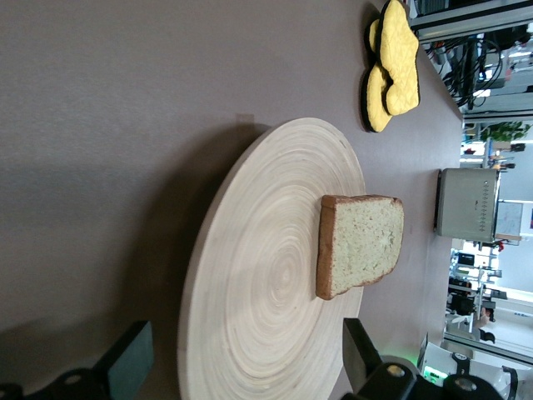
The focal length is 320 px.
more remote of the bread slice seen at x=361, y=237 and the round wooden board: the bread slice
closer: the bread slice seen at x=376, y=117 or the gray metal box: the bread slice
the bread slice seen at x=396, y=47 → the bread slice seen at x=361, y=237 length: 32 cm
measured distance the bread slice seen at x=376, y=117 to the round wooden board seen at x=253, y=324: 36 cm
